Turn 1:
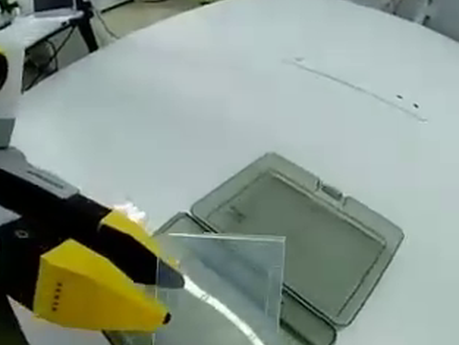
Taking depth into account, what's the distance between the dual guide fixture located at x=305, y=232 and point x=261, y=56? 0.417m
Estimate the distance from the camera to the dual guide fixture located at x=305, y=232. 0.281m
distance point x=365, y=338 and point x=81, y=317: 0.225m
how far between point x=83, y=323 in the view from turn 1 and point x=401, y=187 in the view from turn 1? 0.349m
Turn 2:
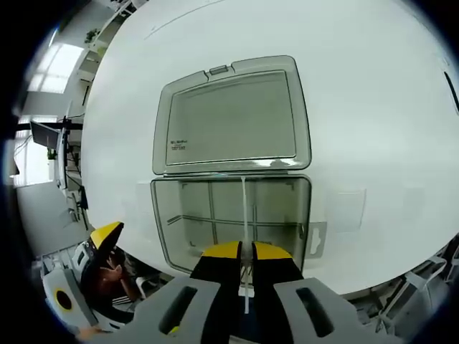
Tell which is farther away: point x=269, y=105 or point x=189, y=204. Point x=189, y=204
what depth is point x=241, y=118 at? 0.157m
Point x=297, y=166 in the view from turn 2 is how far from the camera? 0.115m
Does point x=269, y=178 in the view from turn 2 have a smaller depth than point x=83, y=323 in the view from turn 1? No
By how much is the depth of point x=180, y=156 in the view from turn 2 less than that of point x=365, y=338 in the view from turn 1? 0.050m
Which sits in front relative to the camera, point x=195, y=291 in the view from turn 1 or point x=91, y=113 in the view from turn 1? Point x=195, y=291 in the view from turn 1
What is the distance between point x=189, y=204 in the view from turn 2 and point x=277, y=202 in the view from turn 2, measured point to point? 0.113m
